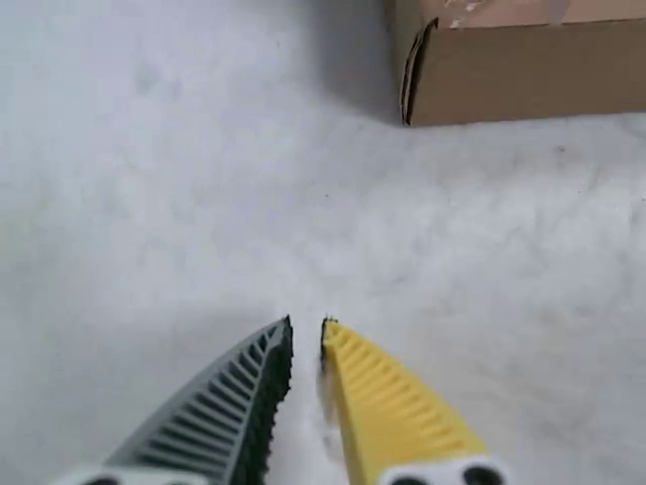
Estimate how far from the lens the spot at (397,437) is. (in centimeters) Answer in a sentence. The spot at (397,437) sits 9 centimeters from the camera.
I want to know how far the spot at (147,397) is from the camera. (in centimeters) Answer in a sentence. The distance between the lens and the spot at (147,397) is 15 centimeters.
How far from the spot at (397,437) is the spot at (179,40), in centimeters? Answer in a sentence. The Euclidean distance from the spot at (179,40) to the spot at (397,437) measures 18 centimeters.
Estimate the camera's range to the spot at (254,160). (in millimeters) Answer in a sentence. Measured from the camera, the spot at (254,160) is 176 millimeters away.
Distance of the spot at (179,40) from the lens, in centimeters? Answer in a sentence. Along the camera's viewing axis, the spot at (179,40) is 20 centimeters out.
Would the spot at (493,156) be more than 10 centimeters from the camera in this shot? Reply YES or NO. YES
